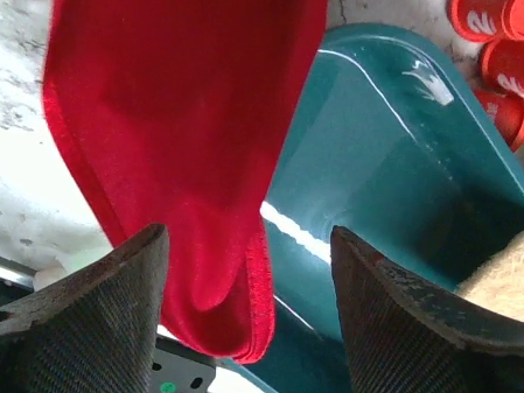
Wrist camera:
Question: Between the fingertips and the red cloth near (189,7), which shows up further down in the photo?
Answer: The fingertips

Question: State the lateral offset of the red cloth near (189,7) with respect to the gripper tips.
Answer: Left by 0.021 meters

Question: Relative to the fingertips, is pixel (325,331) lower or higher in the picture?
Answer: Lower

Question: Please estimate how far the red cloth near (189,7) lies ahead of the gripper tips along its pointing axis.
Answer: 0.101 meters

